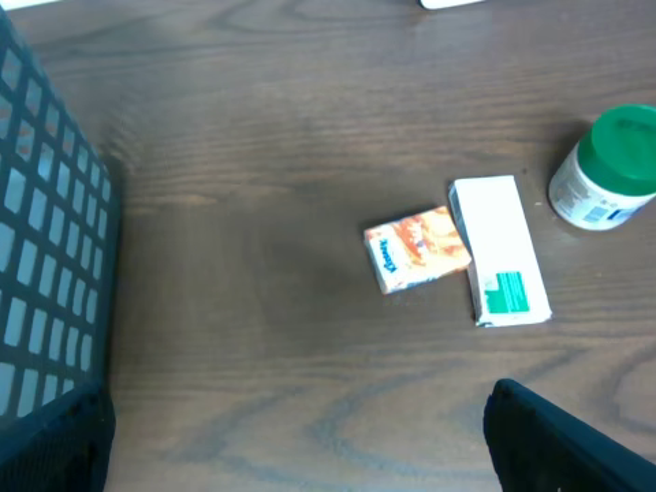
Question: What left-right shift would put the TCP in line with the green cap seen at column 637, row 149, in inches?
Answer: right: 9.5 in

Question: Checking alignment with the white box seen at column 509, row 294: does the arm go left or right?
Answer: right

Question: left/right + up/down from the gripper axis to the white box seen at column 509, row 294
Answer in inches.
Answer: right: 6.4 in / down: 4.4 in

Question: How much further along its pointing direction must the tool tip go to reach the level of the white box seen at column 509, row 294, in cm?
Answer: 22.0 cm

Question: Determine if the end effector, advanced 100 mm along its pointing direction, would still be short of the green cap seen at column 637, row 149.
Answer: yes

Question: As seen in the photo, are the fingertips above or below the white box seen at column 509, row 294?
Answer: below

